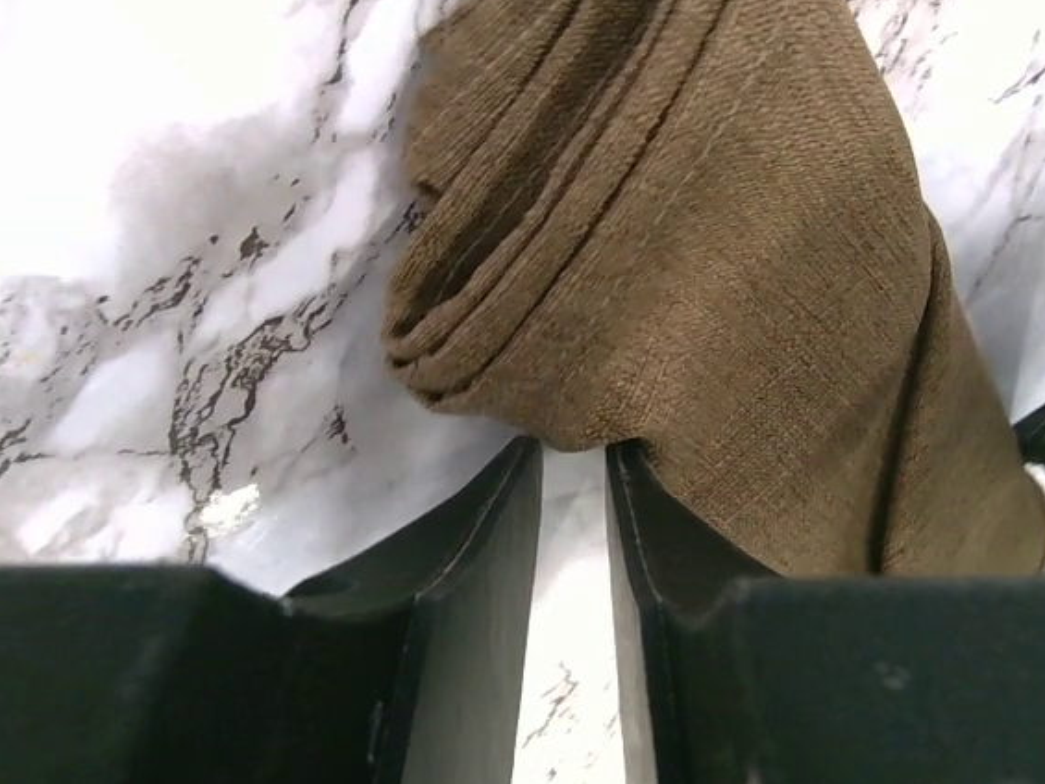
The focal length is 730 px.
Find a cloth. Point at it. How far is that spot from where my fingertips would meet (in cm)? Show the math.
Where the fingertips would meet: pixel (561, 449), depth: about 14.9 cm
Cloth: pixel (676, 248), depth: about 12.5 cm
Forward = object depth - fingertip depth = 12.5 - 14.9 = -2.4 cm
Right of the fingertips: about 2.1 cm
Down from the fingertips: about -3.8 cm
Straight-line distance = sqrt(forward^2 + right^2 + down^2) = sqrt((-2.4)^2 + 2.1^2 + (-3.8)^2) = 5.0 cm
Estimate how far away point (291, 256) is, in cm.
11.6
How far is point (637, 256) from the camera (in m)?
0.122
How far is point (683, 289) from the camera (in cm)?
12.9
